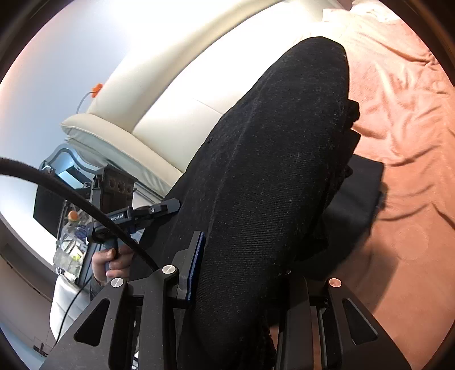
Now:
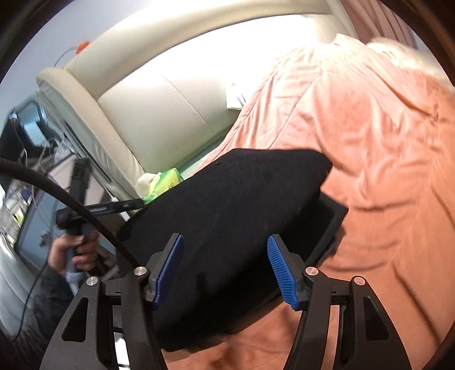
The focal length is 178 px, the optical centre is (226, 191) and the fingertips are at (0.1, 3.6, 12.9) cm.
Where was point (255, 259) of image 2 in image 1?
[300, 231]
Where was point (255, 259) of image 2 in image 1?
[299, 230]
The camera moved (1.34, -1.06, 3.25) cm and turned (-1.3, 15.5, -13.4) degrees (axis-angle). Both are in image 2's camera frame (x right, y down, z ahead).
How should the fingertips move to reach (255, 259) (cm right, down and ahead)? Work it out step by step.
Same point in image 1: (300, 231)
Lens distortion: small
Corrected for the turn = (300, 231) rotated by (1.3, -15.5, 13.4) degrees = (238, 234)
Shift in y = 234 - 259 = -25 px
Pixels from centre = 234 - 191 = 43 px
Depth = (focal length * move down - pixels from centre * move ahead) / shift = (178 * (-1.06) - 43 * 3.25) / (-25) = (-188.68 - 139.75) / (-25) = -328.43 / (-25) = 13.1 cm
Right of the camera: about 2.3 cm
Down from the camera: about 5.4 cm
From the fingertips = (right, down, depth) - fingertips = (2.3, 5.4, 13.1) - (0.1, 3.6, 12.9) = (2.2, 1.8, 0.2) cm
Between the fingers? maybe
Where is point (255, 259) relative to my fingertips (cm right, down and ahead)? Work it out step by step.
Same point in image 1: (299, 230)
Lens distortion: small
Corrected for the turn = (299, 230) rotated by (1.3, -15.5, 13.4) degrees = (238, 233)
Shift in y = 233 - 259 = -26 px
Pixels from centre = 233 - 191 = 42 px
Depth = (focal length * move down - pixels from centre * move ahead) / shift = (178 * (-1.06) - 42 * 3.25) / (-26) = (-188.68 - 136.5) / (-26) = -325.18 / (-26) = 12.5 cm
Right of the camera: about 2.2 cm
Down from the camera: about 5.0 cm
From the fingertips = (right, down, depth) - fingertips = (2.2, 5.0, 12.5) - (0.1, 3.6, 12.9) = (2.1, 1.4, -0.4) cm
Between the fingers? maybe
